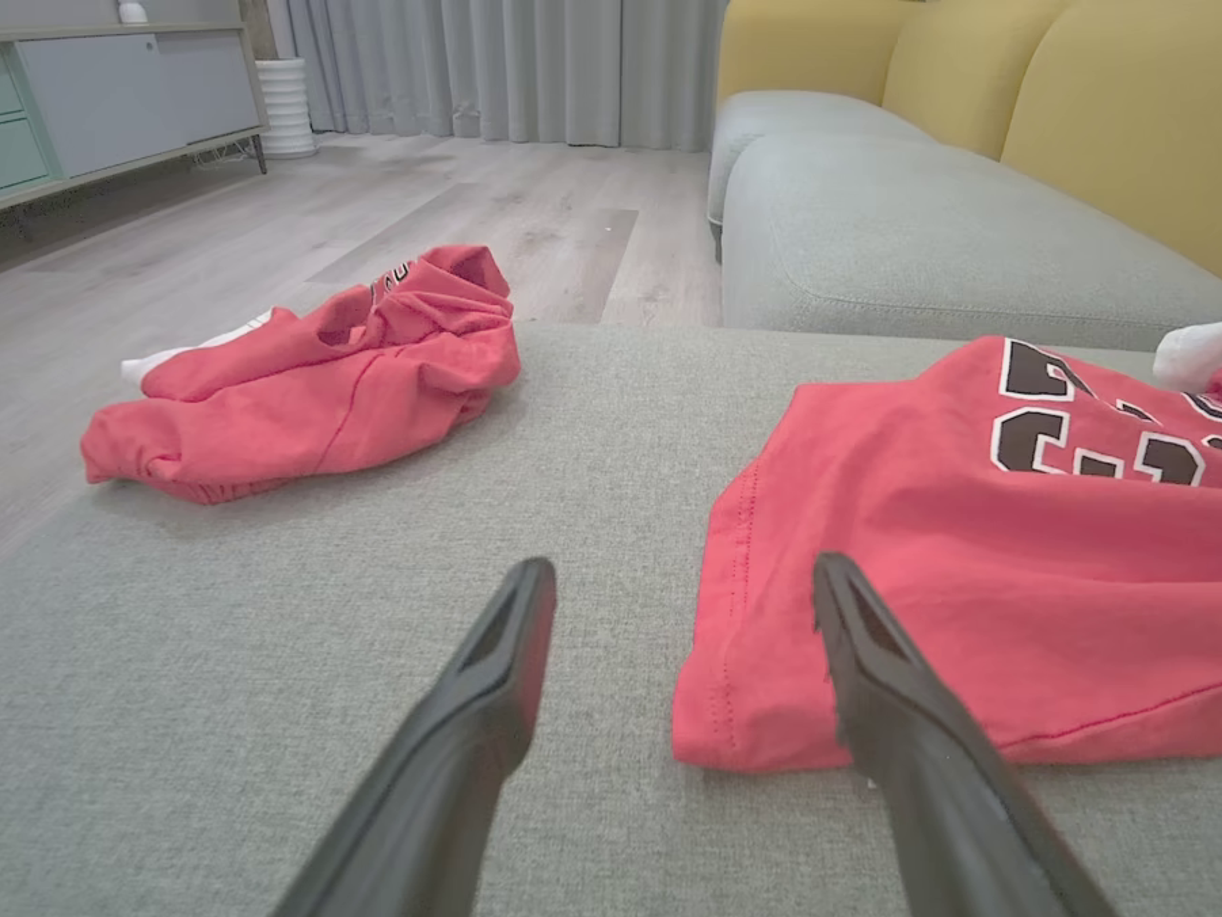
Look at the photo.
1. Swinging the camera right or left would put the red garment at 346,384 farther from the centre of view. Which is it?
right
2. After mirroring the image top-to-bottom, is the red garment at 346,384 on the right or left side?
left
